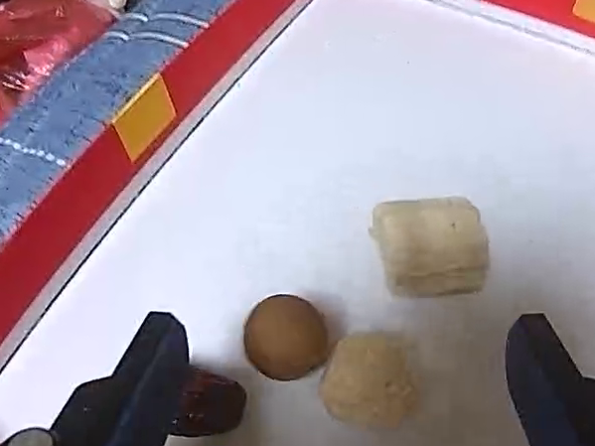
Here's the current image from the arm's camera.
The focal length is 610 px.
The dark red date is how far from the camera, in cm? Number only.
13.5

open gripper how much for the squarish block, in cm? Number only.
2.8

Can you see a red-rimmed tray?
yes

